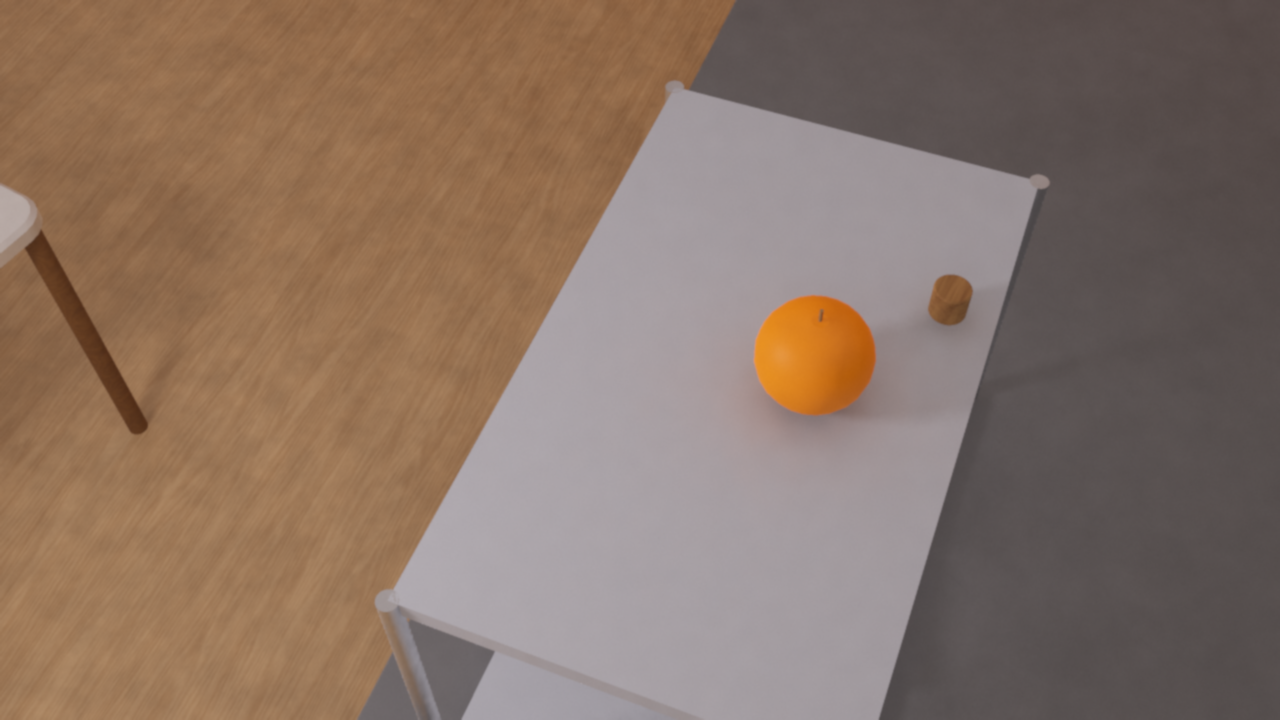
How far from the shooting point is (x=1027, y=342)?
4.097ft

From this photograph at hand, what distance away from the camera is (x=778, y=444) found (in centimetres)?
85.4

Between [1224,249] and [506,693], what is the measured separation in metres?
0.831

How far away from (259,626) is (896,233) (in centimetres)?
116.5

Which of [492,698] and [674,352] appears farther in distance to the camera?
[492,698]

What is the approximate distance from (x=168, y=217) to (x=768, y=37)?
1190mm

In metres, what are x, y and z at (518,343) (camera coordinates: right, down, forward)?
(-0.190, -0.026, 2.061)

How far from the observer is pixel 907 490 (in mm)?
833

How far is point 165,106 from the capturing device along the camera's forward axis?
7.850 feet

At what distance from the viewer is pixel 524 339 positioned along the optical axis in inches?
81.32

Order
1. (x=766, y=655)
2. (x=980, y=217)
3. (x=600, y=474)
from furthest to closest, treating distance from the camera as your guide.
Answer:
(x=980, y=217), (x=600, y=474), (x=766, y=655)

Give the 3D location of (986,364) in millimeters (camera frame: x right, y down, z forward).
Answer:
(306, 4, 1167)

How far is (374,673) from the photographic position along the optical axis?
173.6 cm

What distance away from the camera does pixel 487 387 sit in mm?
2011

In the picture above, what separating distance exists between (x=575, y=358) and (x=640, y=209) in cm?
14.5

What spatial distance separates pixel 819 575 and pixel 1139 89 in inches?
35.53

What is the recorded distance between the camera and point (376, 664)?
1.743 meters

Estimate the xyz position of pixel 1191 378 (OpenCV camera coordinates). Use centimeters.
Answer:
(51.0, 1.7, 122.2)

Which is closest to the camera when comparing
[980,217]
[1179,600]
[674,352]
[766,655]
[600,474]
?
[766,655]

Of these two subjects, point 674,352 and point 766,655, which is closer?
point 766,655

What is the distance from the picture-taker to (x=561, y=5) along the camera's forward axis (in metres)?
2.553

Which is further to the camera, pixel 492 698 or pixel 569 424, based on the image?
pixel 492 698

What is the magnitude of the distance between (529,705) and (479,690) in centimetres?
4.2
